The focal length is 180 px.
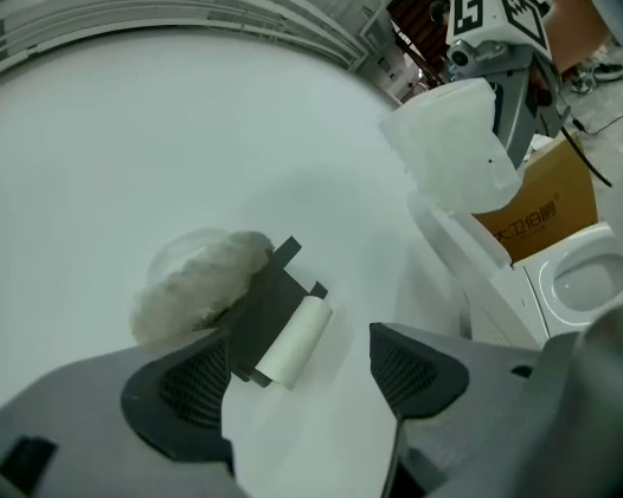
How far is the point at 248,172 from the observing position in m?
0.32

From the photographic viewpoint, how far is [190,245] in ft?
0.72

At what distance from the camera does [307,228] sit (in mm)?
349

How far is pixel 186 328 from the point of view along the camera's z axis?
0.12m

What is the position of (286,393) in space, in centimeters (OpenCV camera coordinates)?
(-3.5, 21.1, 21.9)

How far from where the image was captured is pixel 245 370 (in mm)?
178

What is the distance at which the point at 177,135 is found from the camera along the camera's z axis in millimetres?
251

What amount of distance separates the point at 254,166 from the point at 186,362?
1.183 feet

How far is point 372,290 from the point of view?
0.38 meters

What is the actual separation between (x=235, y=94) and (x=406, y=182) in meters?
0.77

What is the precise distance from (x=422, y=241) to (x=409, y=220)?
9.2 cm

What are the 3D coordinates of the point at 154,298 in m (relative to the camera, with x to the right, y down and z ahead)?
(-0.114, 0.038, 0.102)

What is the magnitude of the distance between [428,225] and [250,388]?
1.479ft

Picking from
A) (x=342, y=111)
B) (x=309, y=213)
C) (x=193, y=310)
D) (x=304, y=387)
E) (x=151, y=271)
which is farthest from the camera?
(x=342, y=111)

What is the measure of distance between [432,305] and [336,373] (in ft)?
1.31

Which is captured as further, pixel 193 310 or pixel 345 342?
pixel 345 342

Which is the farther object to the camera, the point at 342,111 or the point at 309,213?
the point at 342,111

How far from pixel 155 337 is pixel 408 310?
489 millimetres

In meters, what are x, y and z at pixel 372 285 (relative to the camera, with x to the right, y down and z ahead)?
(0.135, 0.082, 0.382)

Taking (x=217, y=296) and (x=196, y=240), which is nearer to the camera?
(x=217, y=296)

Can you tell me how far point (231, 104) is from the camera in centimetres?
35.0

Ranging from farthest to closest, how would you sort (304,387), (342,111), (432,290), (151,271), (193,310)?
(342,111) > (432,290) > (304,387) > (151,271) > (193,310)

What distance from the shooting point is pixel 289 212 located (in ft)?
1.12
